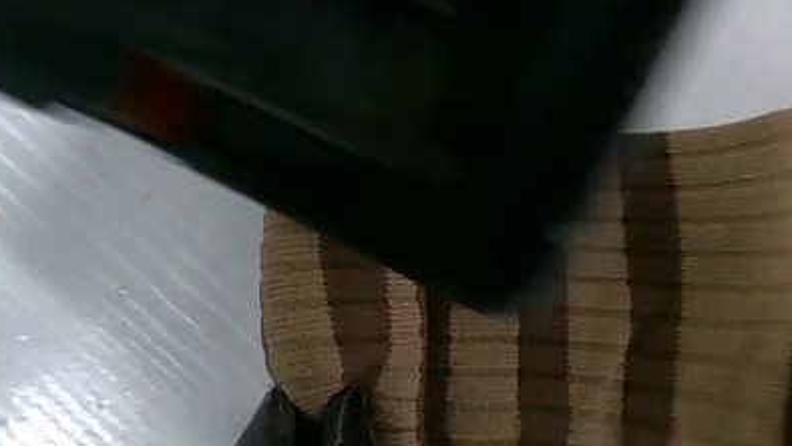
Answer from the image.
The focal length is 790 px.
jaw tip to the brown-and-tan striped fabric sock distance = 83 millimeters
